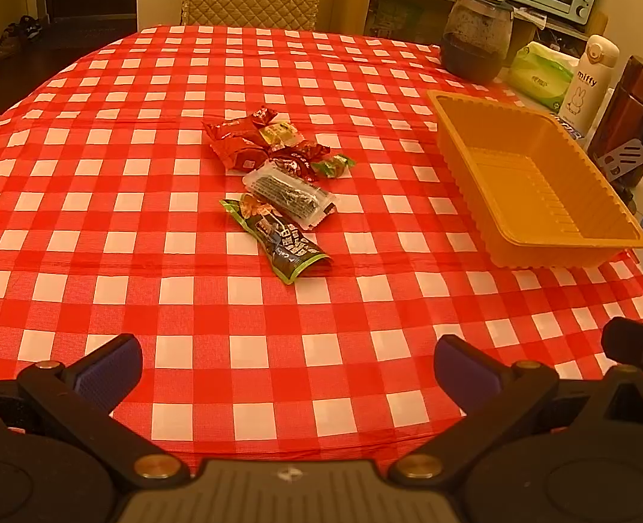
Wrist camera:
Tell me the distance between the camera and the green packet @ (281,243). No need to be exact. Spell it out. Three hundred eighty-three millimetres
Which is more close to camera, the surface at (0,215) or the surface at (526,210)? The surface at (0,215)
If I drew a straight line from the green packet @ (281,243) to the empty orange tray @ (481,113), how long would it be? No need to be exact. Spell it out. Three hundred fifty-two millimetres
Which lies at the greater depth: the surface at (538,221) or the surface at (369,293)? The surface at (538,221)
